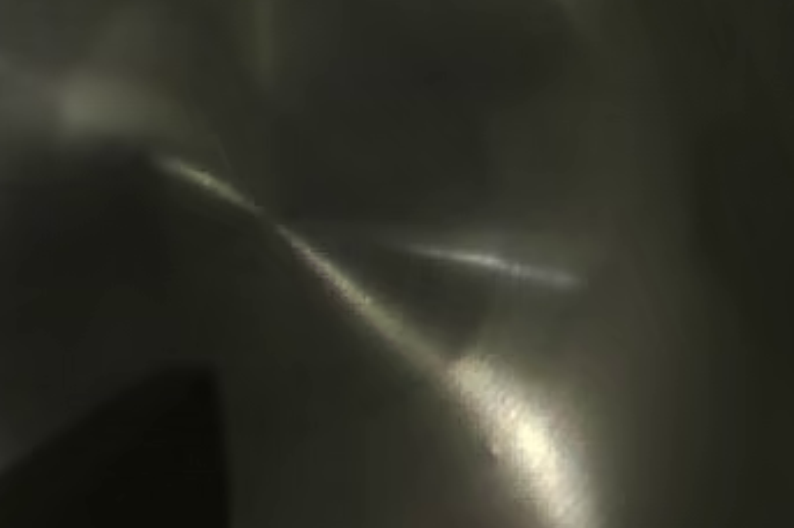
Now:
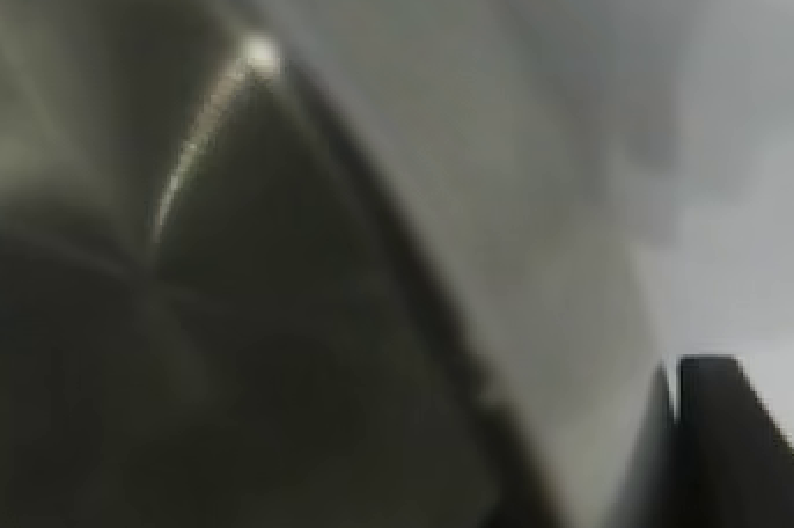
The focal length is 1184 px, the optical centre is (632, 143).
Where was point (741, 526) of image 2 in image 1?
on the gripper
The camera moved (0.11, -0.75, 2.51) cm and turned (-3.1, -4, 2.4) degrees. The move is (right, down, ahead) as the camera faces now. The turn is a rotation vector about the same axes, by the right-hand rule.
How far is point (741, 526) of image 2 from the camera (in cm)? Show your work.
Match in image 1: it moves with the camera, so can't triangulate
Estimated depth ≈ 8.6 cm
